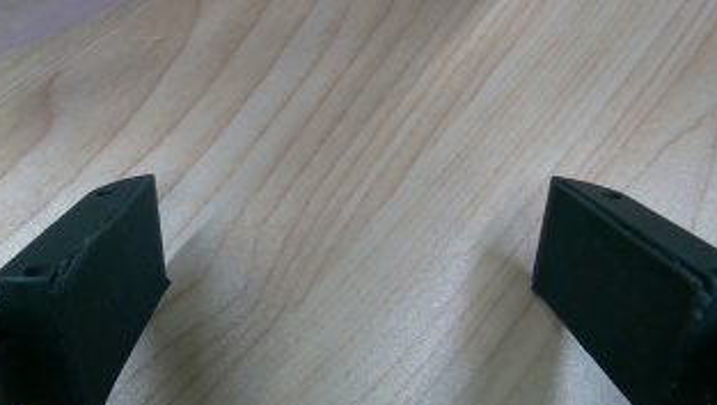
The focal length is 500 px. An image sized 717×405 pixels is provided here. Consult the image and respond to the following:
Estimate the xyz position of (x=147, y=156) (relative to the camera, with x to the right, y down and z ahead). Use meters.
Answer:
(-0.049, -0.011, 0.110)

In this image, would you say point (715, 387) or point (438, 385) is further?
point (438, 385)

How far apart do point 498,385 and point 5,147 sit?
119 mm

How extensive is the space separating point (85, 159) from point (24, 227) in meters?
0.020

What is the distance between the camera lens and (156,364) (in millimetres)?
91

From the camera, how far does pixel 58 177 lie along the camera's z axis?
106 mm

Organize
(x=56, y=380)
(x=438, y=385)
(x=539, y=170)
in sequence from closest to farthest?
(x=56, y=380), (x=438, y=385), (x=539, y=170)

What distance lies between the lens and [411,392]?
0.307 ft

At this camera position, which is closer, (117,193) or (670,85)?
(117,193)

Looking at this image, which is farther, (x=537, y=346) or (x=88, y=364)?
(x=537, y=346)

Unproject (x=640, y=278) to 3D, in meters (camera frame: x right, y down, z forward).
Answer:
(0.038, 0.010, 0.072)

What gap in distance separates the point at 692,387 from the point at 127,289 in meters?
0.079

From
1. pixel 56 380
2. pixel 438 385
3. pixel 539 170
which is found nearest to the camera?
pixel 56 380

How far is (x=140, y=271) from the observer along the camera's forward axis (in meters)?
0.078

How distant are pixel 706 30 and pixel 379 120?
0.095 metres

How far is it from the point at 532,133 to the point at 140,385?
0.333ft

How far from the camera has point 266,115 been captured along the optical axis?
0.118 meters

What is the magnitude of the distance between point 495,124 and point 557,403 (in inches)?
2.46

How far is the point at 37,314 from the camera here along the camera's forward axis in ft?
0.189

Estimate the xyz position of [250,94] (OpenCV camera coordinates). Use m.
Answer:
(-0.027, -0.027, 0.121)

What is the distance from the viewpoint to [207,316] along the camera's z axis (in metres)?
0.096

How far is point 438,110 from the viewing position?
4.85 inches

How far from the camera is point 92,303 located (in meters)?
0.065
